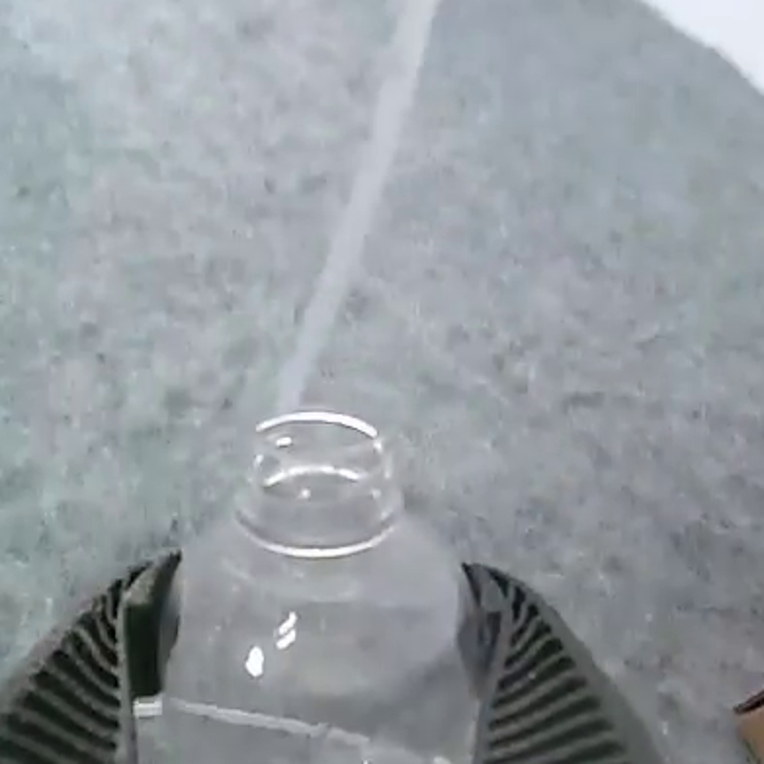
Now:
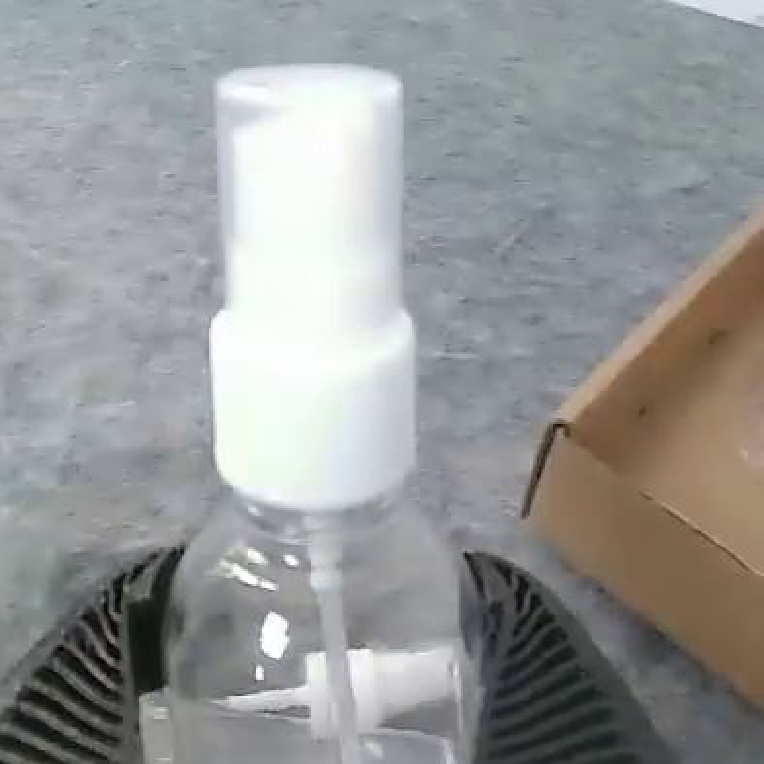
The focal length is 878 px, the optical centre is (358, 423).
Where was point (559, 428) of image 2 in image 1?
out of view
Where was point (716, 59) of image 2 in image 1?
out of view
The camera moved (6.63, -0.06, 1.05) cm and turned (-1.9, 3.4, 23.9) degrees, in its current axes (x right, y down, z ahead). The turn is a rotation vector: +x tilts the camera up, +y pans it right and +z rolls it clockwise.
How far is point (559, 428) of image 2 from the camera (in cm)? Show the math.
In image 1: out of view, so can't triangulate
Depth by eye ≈ 20.8 cm
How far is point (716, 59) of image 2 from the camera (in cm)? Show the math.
In image 1: out of view, so can't triangulate
Depth by eye ≈ 35.6 cm
